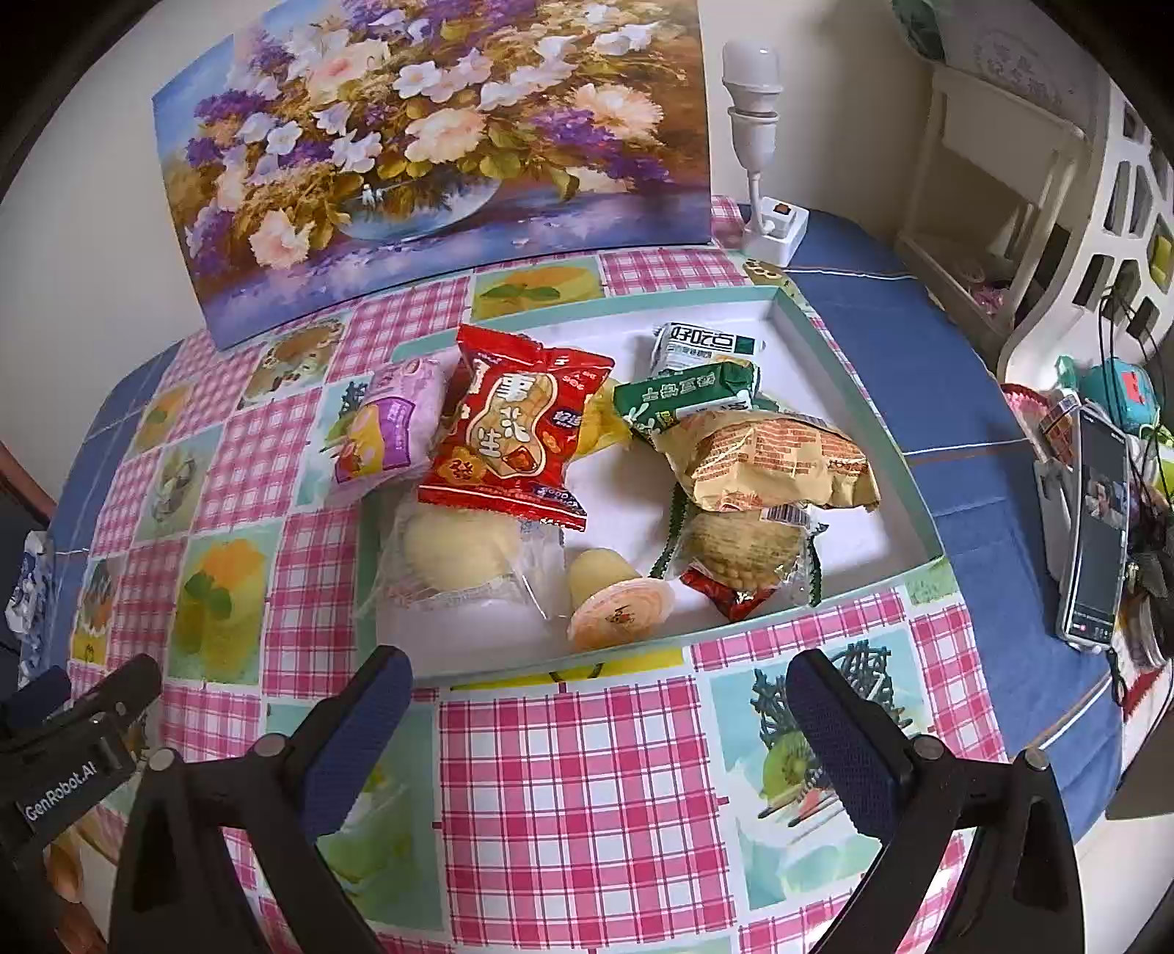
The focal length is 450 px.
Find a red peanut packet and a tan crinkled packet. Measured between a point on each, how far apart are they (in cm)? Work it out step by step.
Red peanut packet: pixel (507, 448), depth: about 17.4 cm
Tan crinkled packet: pixel (731, 459), depth: about 17.6 cm
Offset in the image plane: about 9.0 cm
Depth offset = 17.6 - 17.4 = 0.2 cm
Straight-line distance = sqrt(offset in the image plane^2 + depth offset^2) = sqrt(9.0^2 + 0.2^2) = 9.0 cm
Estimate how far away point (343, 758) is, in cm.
6.6
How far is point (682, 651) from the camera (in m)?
0.20
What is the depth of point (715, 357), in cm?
25.4
